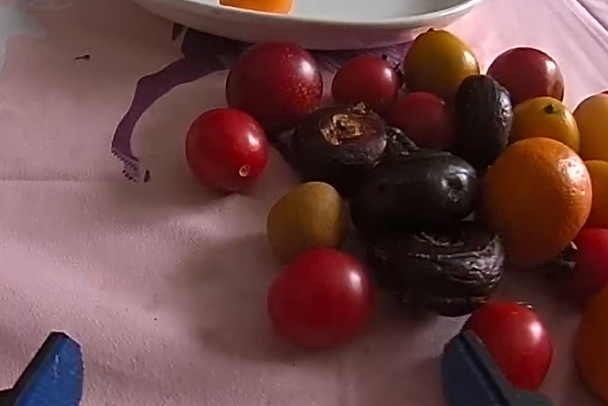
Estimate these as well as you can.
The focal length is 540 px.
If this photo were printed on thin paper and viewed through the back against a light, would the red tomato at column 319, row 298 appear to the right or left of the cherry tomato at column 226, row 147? left
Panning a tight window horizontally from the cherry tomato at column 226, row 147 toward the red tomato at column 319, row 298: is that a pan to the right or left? right
